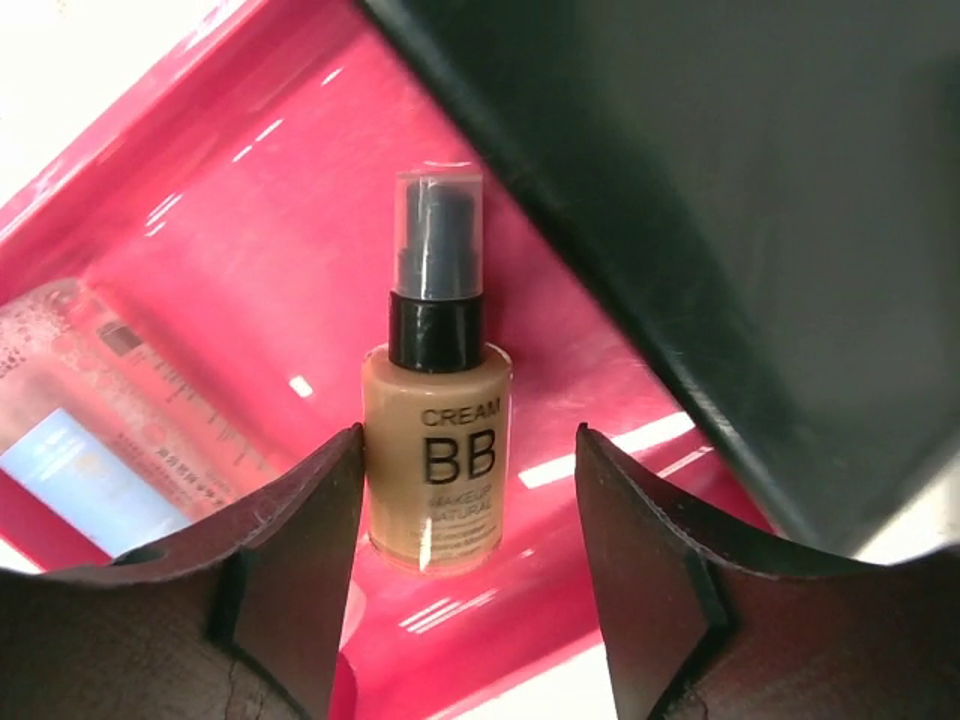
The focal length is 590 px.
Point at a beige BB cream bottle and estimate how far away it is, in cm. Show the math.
Position in the image: (438, 381)
Edges: (436, 174), (436, 573)
Span in pixels = 573 - 174 = 399 px
True span ≈ 9.0 cm
Distance from the camera = focal length × true span / span in pixels = 590 × 9.0 / 399 = 13.3 cm
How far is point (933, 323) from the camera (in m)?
0.120
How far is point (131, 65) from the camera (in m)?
0.238
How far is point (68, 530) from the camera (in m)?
0.142
